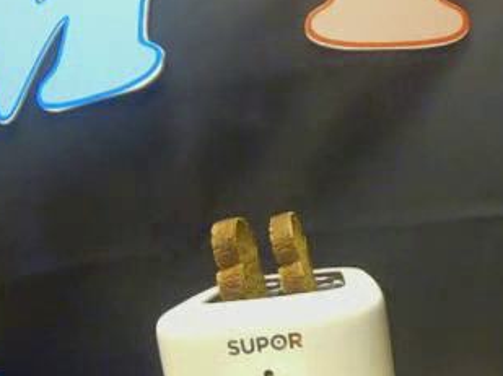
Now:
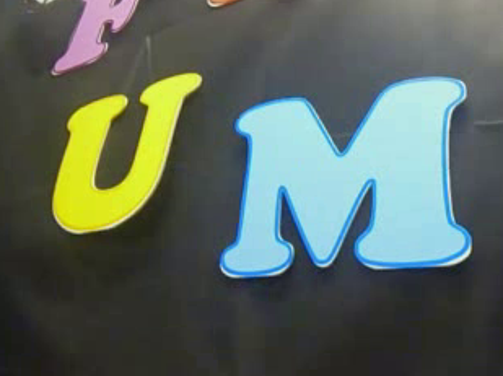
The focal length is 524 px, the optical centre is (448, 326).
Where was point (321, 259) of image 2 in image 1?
[4, 115]
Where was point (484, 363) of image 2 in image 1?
[194, 214]
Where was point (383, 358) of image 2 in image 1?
[69, 226]
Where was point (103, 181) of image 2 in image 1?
out of view
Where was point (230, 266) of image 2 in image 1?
out of view
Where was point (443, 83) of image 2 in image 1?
out of view
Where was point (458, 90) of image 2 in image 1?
out of view
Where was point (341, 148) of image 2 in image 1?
out of view
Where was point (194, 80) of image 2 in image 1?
out of view
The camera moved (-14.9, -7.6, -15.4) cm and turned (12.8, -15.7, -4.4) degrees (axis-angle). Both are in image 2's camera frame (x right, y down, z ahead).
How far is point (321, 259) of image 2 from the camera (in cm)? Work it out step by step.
Match in image 1: (4, 115)
Lens distortion: too large to triangulate
Estimated depth ≈ 64.7 cm
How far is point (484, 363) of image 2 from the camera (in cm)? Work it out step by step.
Match in image 1: (194, 214)
Lens distortion: too large to triangulate
Estimated depth ≈ 63.9 cm
